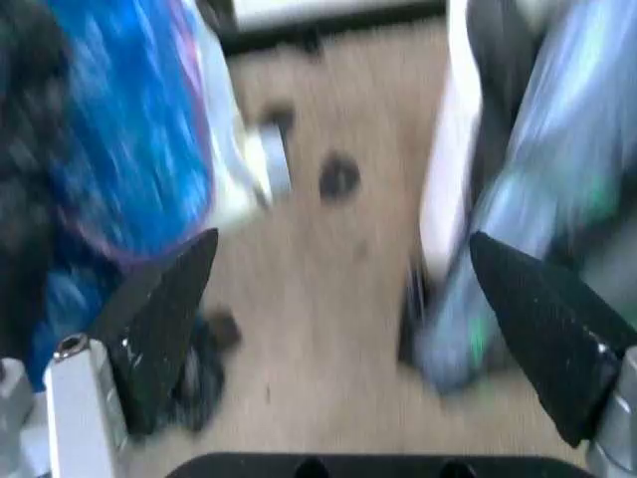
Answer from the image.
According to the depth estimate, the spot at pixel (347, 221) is 19 inches from the camera.
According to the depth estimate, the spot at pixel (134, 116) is 15 inches from the camera.
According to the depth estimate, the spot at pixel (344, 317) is 17 inches from the camera.
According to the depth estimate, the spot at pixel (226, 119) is 17 inches from the camera.
